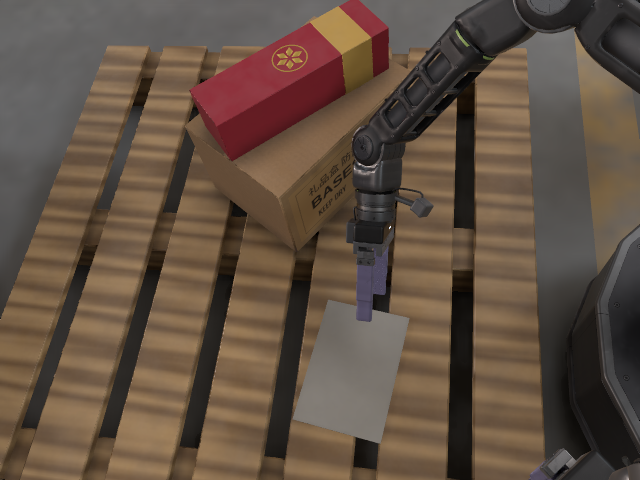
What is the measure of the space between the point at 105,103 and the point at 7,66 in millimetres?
499

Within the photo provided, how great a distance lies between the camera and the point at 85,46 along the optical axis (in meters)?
1.66

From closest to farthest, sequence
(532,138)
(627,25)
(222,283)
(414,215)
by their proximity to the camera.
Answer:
(627,25) < (414,215) < (222,283) < (532,138)

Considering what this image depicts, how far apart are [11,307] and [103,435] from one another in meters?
0.31

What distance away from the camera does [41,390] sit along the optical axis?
1195 mm

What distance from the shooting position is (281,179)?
97.5cm

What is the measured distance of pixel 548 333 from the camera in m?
1.13

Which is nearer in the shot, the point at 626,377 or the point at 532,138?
the point at 626,377

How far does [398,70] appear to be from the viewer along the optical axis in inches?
41.61

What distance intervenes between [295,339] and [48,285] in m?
0.50

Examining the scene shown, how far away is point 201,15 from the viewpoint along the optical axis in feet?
5.46

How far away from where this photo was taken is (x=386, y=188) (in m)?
0.92

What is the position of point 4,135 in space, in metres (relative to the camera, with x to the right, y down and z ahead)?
(-0.818, -0.271, 1.535)

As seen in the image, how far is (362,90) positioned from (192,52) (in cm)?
56.8

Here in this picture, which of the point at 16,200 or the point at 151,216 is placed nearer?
the point at 151,216

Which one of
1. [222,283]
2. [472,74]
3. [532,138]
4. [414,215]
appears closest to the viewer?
[472,74]

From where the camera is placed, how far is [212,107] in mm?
939

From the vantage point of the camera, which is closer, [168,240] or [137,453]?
[137,453]

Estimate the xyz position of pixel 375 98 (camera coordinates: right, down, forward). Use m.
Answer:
(0.097, -0.247, 1.033)

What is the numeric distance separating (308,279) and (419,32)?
749 millimetres

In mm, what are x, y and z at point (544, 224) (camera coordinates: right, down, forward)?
(470, -32, 1241)

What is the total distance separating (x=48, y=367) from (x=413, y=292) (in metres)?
0.76

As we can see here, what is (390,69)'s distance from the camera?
41.74 inches
